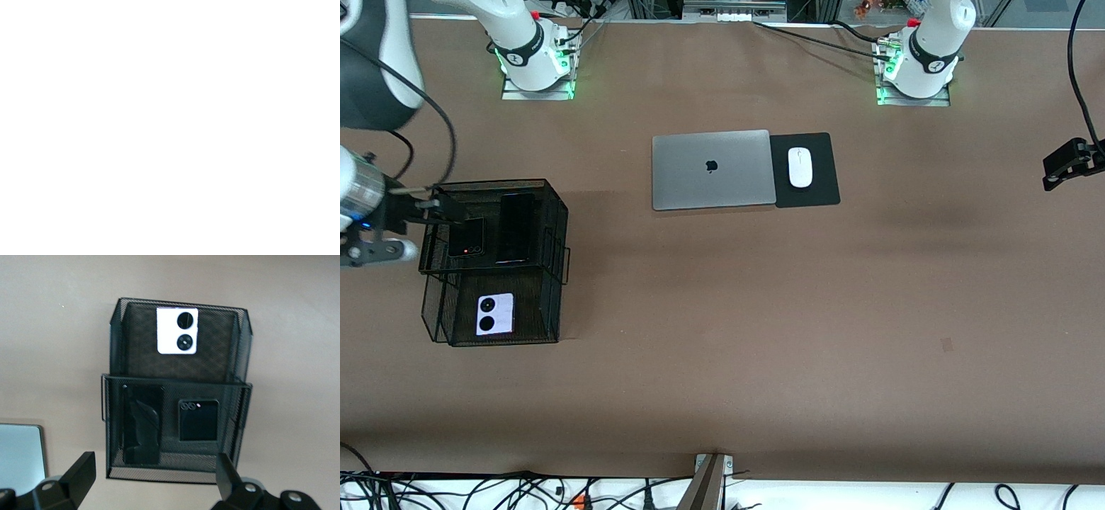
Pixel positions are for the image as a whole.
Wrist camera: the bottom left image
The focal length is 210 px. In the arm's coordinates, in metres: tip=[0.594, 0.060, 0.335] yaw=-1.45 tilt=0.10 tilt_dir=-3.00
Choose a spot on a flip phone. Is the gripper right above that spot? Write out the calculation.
Flip phone: at (198, 420)
Where the gripper would land: (163, 391)
Error right in the image ≈ 0.060 m
Error up in the image ≈ -0.052 m
Image right, in the arm's axes = (cos(yaw), sin(yaw)) = (cos(-1.45), sin(-1.45)) = (0.121, -0.993)
Image up, in the arm's axes = (-sin(yaw), cos(yaw)) = (0.993, 0.121)
Move = error right * image right + error up * image up = 0.060 * (0.121, -0.993) + (-0.052) * (0.993, 0.121) = (-0.044, -0.066) m
Target = tip + move = (0.594, 0.060) + (-0.044, -0.066) = (0.550, -0.006) m
Length of the move = sqrt((-0.044)^2 + (-0.066)^2) = 0.079 m
Lined up (within 0.02 m)? 0.079 >= 0.02, so no
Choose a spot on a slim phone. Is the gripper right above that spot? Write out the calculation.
Slim phone: at (143, 424)
Where the gripper would land: (163, 391)
Error right in the image ≈ -0.040 m
Error up in the image ≈ -0.062 m
Image right, in the arm's axes = (cos(yaw), sin(yaw)) = (cos(-1.45), sin(-1.45)) = (0.121, -0.993)
Image up, in the arm's axes = (-sin(yaw), cos(yaw)) = (0.993, 0.121)
Move = error right * image right + error up * image up = -0.040 * (0.121, -0.993) + (-0.062) * (0.993, 0.121) = (-0.066, 0.032) m
Target = tip + move = (0.594, 0.060) + (-0.066, 0.032) = (0.528, 0.092) m
Length of the move = sqrt((-0.066)^2 + 0.032^2) = 0.073 m
Lined up (within 0.02 m)? 0.073 >= 0.02, so no
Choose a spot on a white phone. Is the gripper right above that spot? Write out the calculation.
White phone: at (177, 331)
Where the gripper would land: (163, 391)
Error right in the image ≈ 0.027 m
Error up in the image ≈ 0.106 m
Image right, in the arm's axes = (cos(yaw), sin(yaw)) = (cos(-1.45), sin(-1.45)) = (0.121, -0.993)
Image up, in the arm's axes = (-sin(yaw), cos(yaw)) = (0.993, 0.121)
Move = error right * image right + error up * image up = 0.027 * (0.121, -0.993) + 0.106 * (0.993, 0.121) = (0.109, -0.014) m
Target = tip + move = (0.594, 0.060) + (0.109, -0.014) = (0.703, 0.046) m
Length of the move = sqrt(0.109^2 + (-0.014)^2) = 0.110 m
Lined up (within 0.02 m)? 0.110 >= 0.02, so no
